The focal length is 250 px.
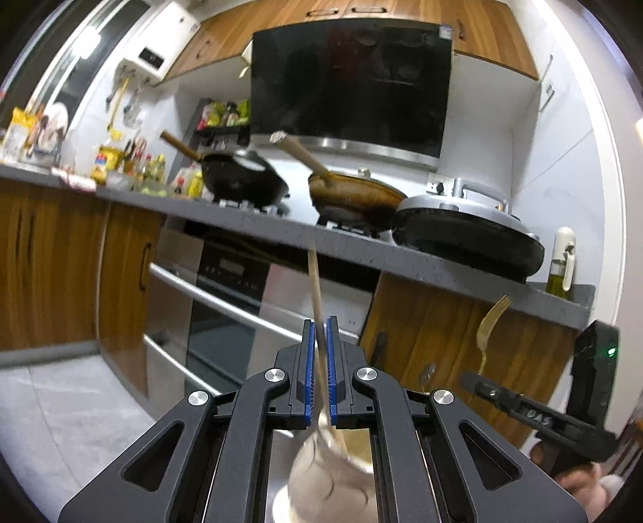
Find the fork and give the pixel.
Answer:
(488, 326)

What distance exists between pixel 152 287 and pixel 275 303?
421mm

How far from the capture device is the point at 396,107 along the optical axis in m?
0.78

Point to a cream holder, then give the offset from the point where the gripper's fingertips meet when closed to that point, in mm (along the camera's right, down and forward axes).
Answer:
(334,479), offset (7, 91, -25)

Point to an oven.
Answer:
[225,306]

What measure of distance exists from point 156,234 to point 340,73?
2.930 ft

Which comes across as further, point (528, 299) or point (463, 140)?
point (463, 140)

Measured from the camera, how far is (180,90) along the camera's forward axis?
40.96 inches

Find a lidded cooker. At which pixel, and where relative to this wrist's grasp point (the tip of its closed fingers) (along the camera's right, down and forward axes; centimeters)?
[466, 233], offset (21.1, -8.2, 18.4)

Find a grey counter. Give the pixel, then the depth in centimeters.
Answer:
(362, 246), 38.5 centimeters

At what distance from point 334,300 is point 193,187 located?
112.4 cm

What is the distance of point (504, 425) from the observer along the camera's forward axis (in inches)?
12.09

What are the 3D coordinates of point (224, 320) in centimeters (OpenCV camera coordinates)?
(-21.3, 11.7, 49.9)

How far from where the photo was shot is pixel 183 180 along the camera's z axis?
1149mm

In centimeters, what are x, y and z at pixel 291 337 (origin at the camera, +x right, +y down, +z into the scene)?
(-5.0, 11.8, 39.6)

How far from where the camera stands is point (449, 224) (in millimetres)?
327

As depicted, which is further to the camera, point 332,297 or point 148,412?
point 148,412

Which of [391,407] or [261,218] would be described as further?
[261,218]

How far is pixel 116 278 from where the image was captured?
26.58 inches

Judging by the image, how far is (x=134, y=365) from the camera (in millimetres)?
641

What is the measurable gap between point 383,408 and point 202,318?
0.55 meters

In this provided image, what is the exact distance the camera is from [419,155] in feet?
2.76

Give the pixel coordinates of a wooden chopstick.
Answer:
[316, 290]
